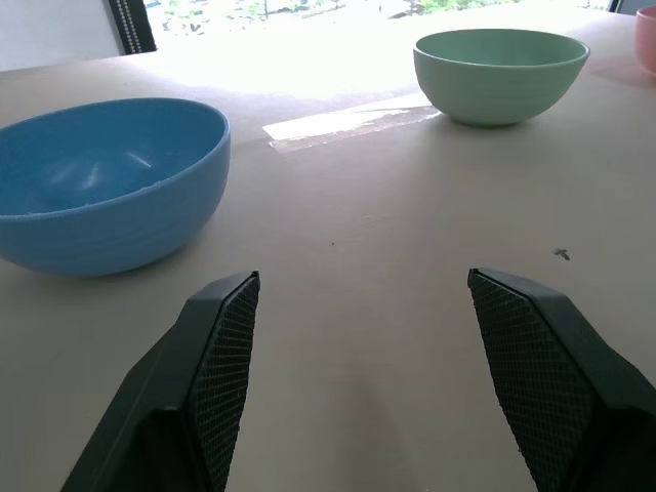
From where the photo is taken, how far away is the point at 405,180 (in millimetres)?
272

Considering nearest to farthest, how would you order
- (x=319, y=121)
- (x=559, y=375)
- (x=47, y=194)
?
(x=559, y=375)
(x=47, y=194)
(x=319, y=121)

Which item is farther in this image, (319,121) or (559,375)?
(319,121)

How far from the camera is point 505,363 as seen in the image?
85 millimetres

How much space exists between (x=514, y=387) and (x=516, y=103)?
269 mm

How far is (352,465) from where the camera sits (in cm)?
12.2

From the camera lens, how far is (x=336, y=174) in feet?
0.930

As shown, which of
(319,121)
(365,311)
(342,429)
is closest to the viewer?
(342,429)

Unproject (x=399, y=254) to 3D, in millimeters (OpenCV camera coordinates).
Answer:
(36, 4, 209)

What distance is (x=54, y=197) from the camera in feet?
0.795

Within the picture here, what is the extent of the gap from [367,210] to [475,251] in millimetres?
68

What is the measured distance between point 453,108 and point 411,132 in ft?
0.132

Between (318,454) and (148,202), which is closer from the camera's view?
(318,454)

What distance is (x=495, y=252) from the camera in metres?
0.205

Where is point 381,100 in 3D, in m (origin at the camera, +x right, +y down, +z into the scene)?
(0.052, -0.145, 0.405)

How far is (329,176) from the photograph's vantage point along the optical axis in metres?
0.282

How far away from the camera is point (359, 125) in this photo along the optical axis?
0.358 metres

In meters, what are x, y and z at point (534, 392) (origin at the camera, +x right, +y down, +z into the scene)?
(0.037, 0.026, 0.073)

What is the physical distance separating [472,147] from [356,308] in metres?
0.194

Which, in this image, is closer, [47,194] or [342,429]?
[342,429]

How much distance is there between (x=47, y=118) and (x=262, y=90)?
246 millimetres

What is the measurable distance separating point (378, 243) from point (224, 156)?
0.295 feet

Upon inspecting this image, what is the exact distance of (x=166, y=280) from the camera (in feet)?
0.654
